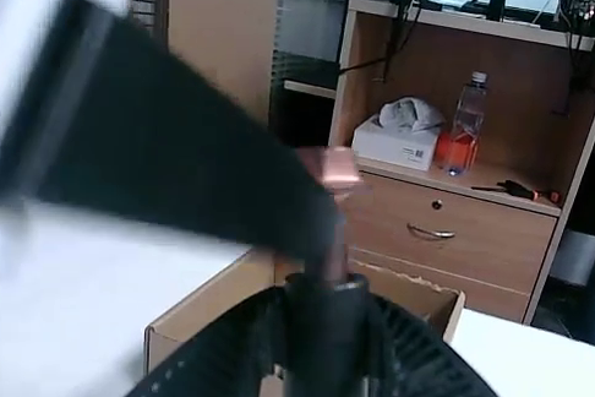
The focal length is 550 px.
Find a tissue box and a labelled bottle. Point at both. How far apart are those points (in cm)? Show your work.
Tissue box: at (396, 145), depth ≈ 123.5 cm
Labelled bottle: at (458, 141), depth ≈ 122.7 cm
Difference in the image plane ≈ 13.8 cm
Depth difference = 123.5 - 122.7 = 0.8 cm
Straight-line distance = √(difference in the image plane² + depth difference²) = √(13.8² + 0.8²) = 13.8 cm
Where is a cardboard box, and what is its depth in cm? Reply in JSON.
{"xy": [438, 304], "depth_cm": 39.2}
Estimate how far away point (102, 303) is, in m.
0.393
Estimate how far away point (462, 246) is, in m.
1.206
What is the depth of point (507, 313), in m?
1.233
